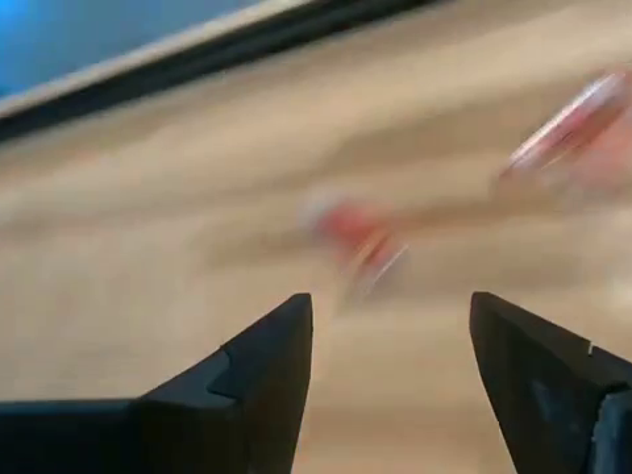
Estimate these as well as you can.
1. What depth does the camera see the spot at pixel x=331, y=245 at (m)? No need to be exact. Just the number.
0.29
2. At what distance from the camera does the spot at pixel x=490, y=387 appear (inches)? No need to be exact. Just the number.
4
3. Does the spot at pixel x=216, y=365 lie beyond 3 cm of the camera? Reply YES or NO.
YES
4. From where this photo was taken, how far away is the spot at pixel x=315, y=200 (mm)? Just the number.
295
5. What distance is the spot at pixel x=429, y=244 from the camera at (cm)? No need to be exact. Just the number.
26
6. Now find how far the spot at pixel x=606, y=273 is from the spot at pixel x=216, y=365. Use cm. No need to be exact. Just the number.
23
